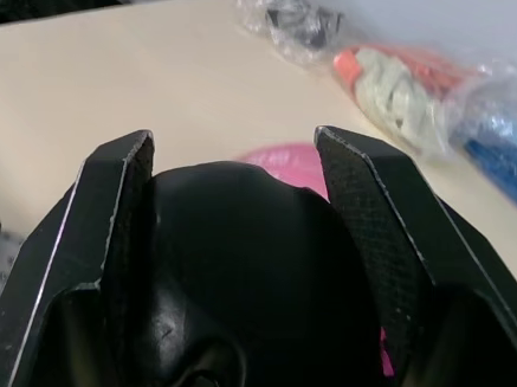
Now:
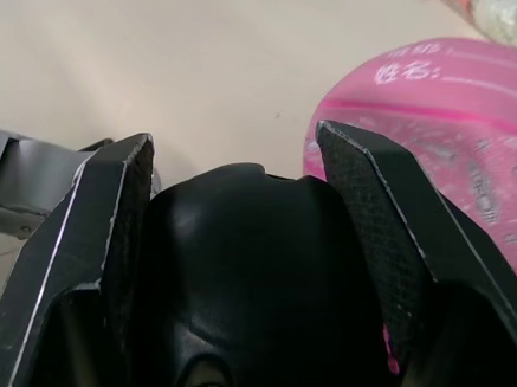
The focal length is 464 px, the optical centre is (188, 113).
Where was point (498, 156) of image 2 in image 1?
hidden
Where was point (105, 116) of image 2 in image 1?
[9, 181]
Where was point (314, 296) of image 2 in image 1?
on the gripper
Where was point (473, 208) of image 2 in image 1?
hidden
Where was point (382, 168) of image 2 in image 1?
on the gripper
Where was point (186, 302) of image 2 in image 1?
on the gripper
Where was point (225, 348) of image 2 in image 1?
on the gripper
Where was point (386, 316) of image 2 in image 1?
on the gripper
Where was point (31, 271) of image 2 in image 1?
on the gripper
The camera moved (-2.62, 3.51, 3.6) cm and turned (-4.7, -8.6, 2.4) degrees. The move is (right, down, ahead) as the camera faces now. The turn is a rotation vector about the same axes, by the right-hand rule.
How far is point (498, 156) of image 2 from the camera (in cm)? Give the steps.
Match in image 1: hidden, so can't triangulate
Estimated depth ≈ 22.5 cm
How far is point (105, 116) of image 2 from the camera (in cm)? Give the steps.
Match in image 1: (9, 181)
Lens distortion: small
Corrected for the turn = (9, 181) rotated by (4.7, 8.6, -2.4) degrees = (88, 146)
Shift in y = 146 - 116 = 30 px
Pixels from centre = 146 - 113 = 33 px
Depth = (focal length × move down - pixels from centre × move ahead) / shift = (464 × 3.51 - 33 × 3.6) / 30 = (1628.64 - 118.8) / 30 = 1509.84 / 30 = 50.3 cm
